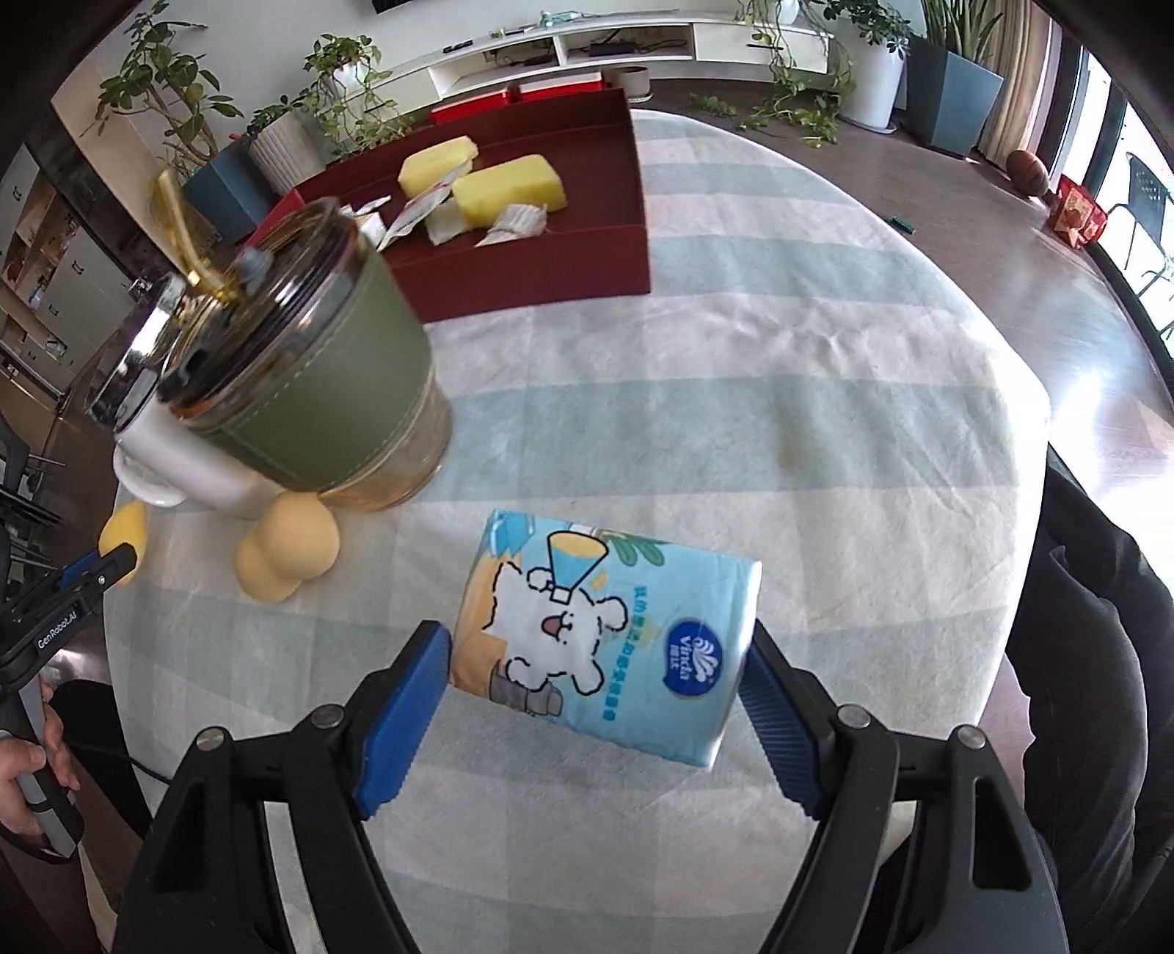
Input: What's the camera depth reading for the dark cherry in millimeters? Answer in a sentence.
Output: I don't see the dark cherry anywhere in the frame.
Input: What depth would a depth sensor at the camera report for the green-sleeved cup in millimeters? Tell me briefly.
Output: Roughly 103 mm.
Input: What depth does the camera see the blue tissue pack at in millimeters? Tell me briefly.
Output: 104 mm or so.
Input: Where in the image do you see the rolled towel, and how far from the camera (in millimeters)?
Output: I can't answer that: there isn't a rolled towel in the photo.
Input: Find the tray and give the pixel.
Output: [542, 265]
